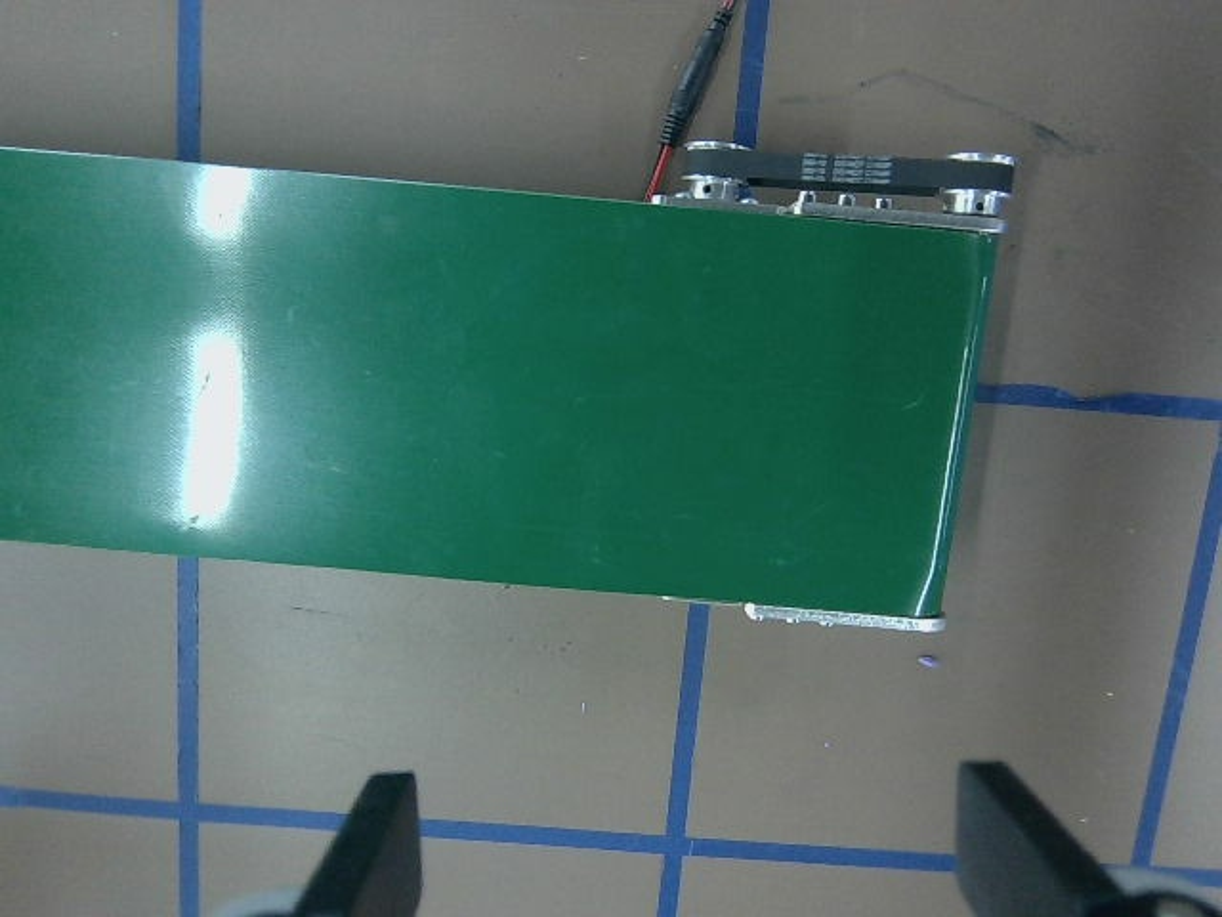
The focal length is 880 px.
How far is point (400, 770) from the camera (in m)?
0.44
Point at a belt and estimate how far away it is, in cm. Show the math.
Location: (478, 363)
Endpoints: (470, 578), (499, 192)
Span in pixels = √((499 − 470)² + (578 − 192)²) = 387 px
Real span ≈ 15.0 cm
Depth = focal length × real span / span in pixels = 880 × 15.0 / 387 = 34.1 cm
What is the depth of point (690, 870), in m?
0.45
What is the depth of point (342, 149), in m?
0.39
